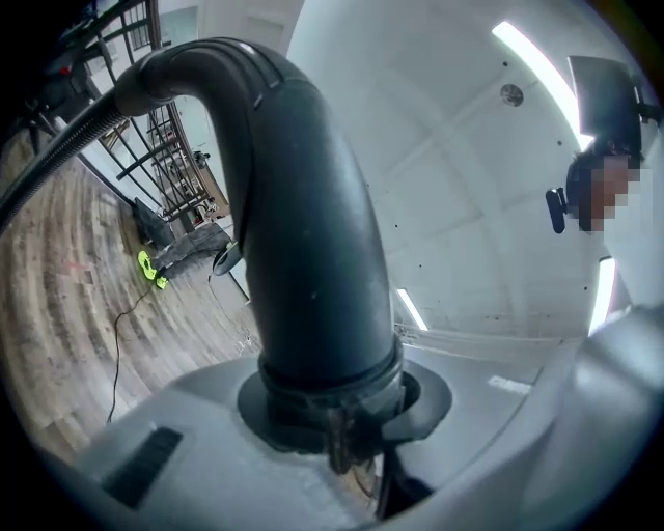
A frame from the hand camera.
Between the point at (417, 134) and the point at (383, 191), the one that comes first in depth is the point at (417, 134).
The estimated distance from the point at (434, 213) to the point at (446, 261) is 3 feet.
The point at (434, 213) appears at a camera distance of 8 feet.
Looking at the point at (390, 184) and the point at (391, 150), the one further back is the point at (390, 184).
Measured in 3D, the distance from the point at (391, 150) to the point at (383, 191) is 3 feet.
